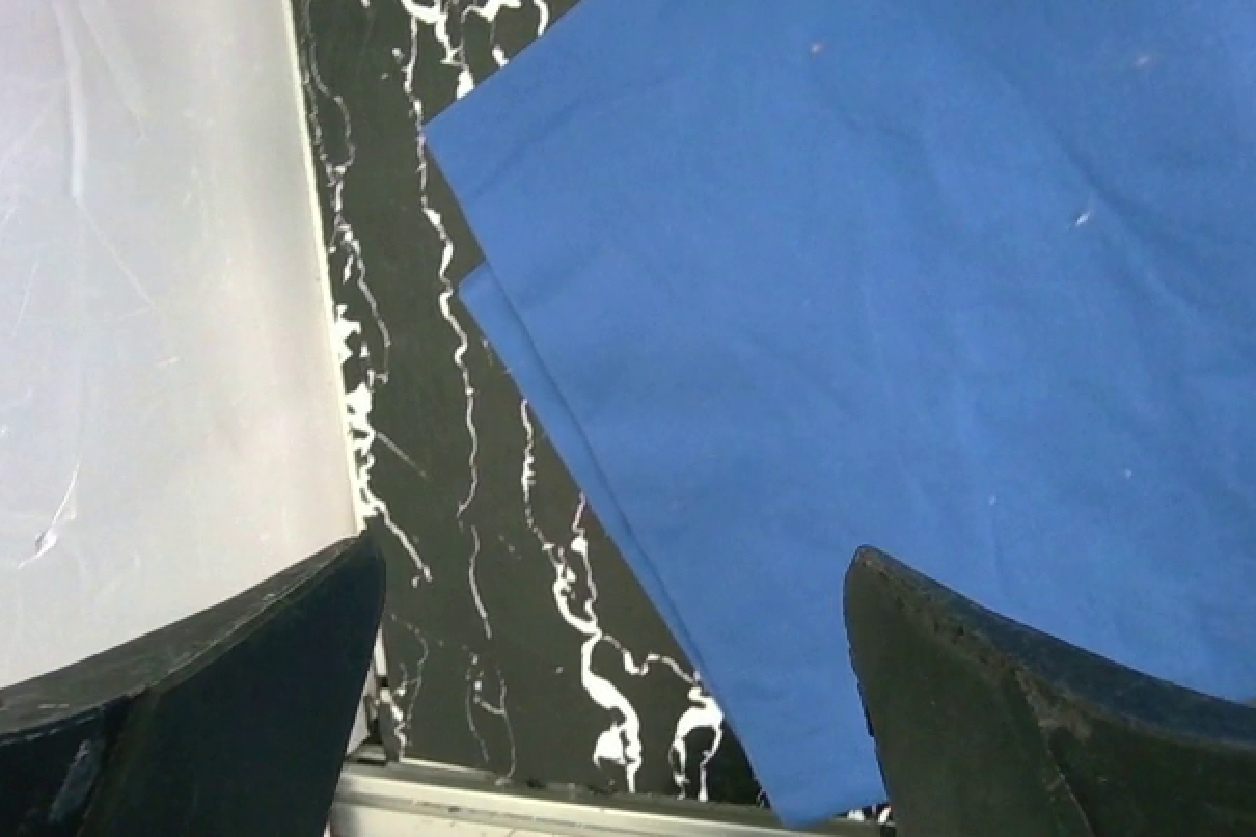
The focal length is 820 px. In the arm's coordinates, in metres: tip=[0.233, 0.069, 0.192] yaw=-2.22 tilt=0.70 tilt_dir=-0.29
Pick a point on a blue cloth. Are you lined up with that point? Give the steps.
Blue cloth: at (897, 250)
Where the gripper would land if lowered vertically: (747, 406)
Gap right in the image ≈ 0.050 m
Gap up in the image ≈ 0.057 m
Image right, in the arm's axes = (cos(yaw), sin(yaw)) = (cos(-2.22), sin(-2.22)) = (-0.605, -0.797)
Image up, in the arm's axes = (-sin(yaw), cos(yaw)) = (0.797, -0.605)
Move = gap right * image right + gap up * image up = 0.050 * (-0.605, -0.797) + 0.057 * (0.797, -0.605) = (0.015, -0.074) m
Goal = tip + move = (0.233, 0.069) + (0.015, -0.074) = (0.248, -0.005) m
Distance to move = sqrt(0.015^2 + (-0.074)^2) = 0.076 m
Lined up (within 0.02 m)? 0.076 >= 0.02, so no
